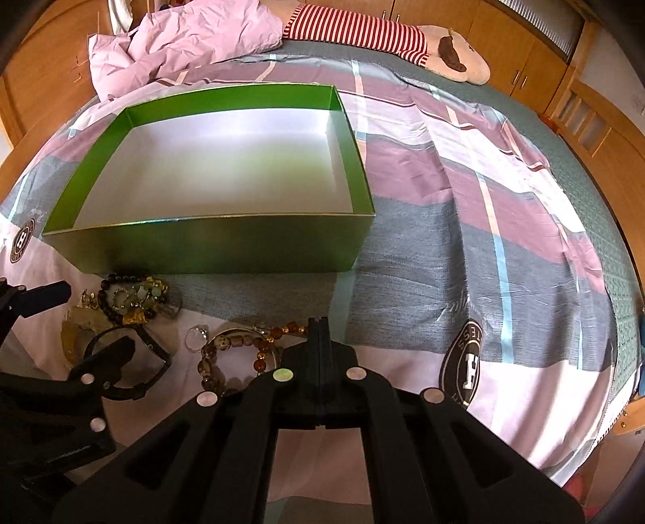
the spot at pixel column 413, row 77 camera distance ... 51.8 cm
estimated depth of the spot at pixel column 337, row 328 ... 17.7 cm
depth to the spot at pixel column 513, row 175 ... 31.9 cm
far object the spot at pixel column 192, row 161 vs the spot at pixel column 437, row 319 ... The spot at pixel column 192, row 161
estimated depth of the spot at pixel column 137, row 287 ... 16.4 cm
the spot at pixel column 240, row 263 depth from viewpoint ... 17.4 cm
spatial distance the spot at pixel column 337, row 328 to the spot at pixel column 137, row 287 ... 16.6 cm
